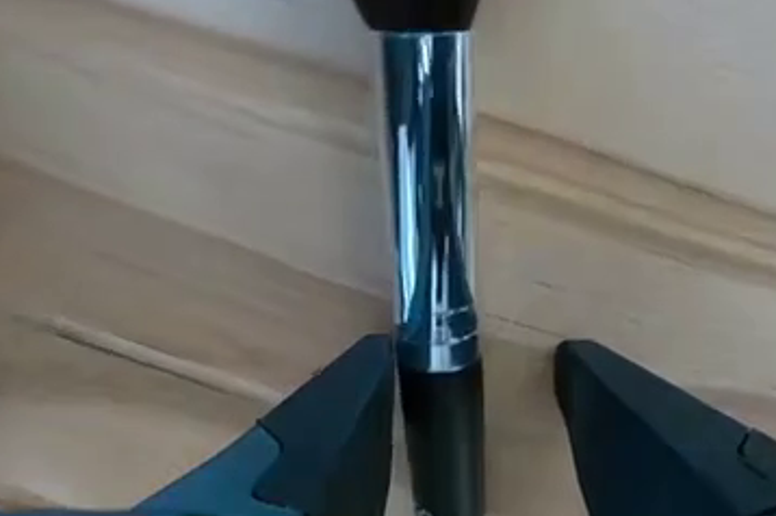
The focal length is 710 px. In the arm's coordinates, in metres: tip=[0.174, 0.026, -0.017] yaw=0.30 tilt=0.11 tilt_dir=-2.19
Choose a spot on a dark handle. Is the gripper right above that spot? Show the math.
Dark handle: at (441, 395)
Spot straight below the gripper: (494, 375)
Offset right in the image: about -0.008 m
Offset up in the image: about 0.006 m, ignoring height (the point only appears below the landing spot because of the viewpoint)
Image right, in the arm's axes = (cos(yaw), sin(yaw)) = (cos(0.30), sin(0.30)) = (0.955, 0.296)
Image up, in the arm's axes = (-sin(yaw), cos(yaw)) = (-0.296, 0.955)
Move = offset right * image right + offset up * image up = -0.008 * (0.955, 0.296) + 0.006 * (-0.296, 0.955) = (-0.009, 0.003) m
Target = tip + move = (0.174, 0.026) + (-0.009, 0.003) = (0.165, 0.029) m
Distance to move = sqrt((-0.009)^2 + 0.003^2) = 0.009 m
Lined up (within 0.02 m)? 0.009 < 0.02, so yes
